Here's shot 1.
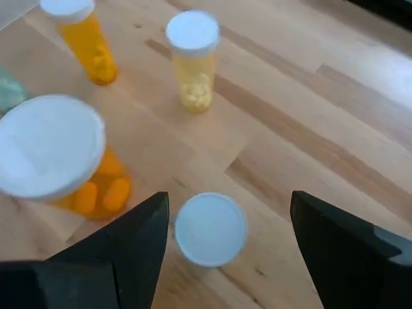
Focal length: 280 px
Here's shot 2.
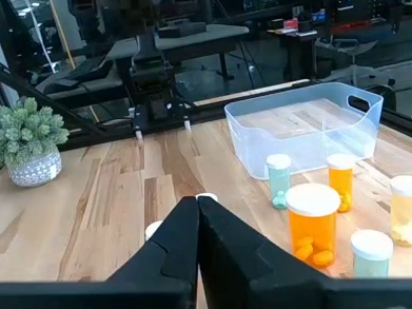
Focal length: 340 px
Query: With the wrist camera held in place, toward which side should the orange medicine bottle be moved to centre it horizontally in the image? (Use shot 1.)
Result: Right.
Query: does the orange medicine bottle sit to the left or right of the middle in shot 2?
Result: Right.
